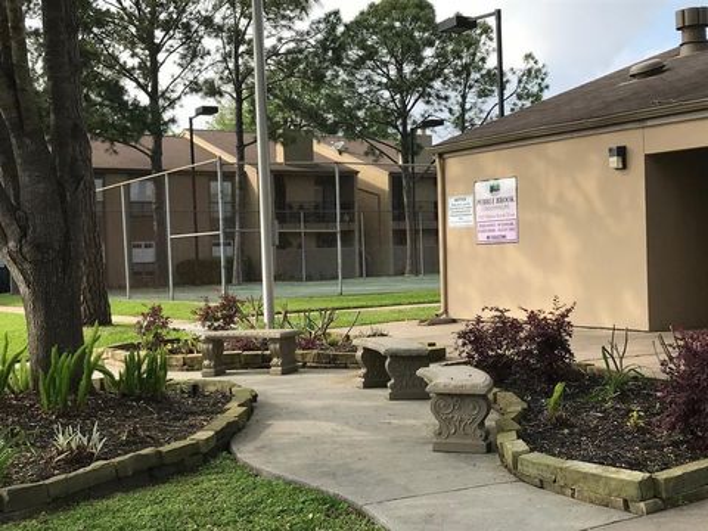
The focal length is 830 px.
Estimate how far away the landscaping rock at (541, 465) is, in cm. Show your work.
Opposite edges: (518, 459), (558, 471)
Physical size ≈ 24.4 cm
Size in pixels = √((558 − 518)² + (471 − 459)²) = 42 px
Distance = focal length × physical size ÷ size in pixels = 830 × 24.4 ÷ 42 = 482.2 cm
